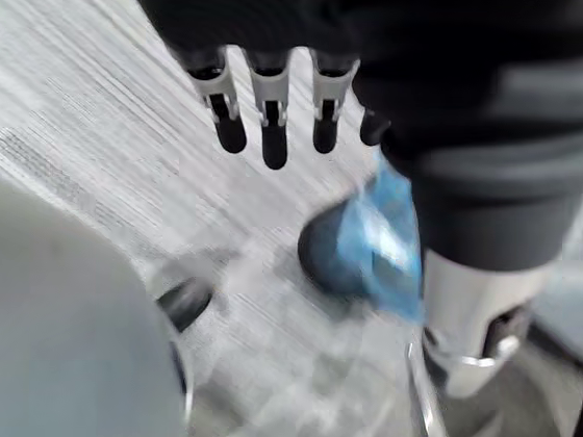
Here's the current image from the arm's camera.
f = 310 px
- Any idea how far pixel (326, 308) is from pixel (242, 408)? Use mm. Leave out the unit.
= 224
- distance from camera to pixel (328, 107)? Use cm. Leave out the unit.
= 15.2
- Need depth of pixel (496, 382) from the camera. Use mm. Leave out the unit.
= 729
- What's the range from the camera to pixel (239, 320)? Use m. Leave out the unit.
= 0.558
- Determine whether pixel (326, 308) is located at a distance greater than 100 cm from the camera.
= no
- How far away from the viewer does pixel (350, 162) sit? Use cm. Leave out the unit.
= 69.0
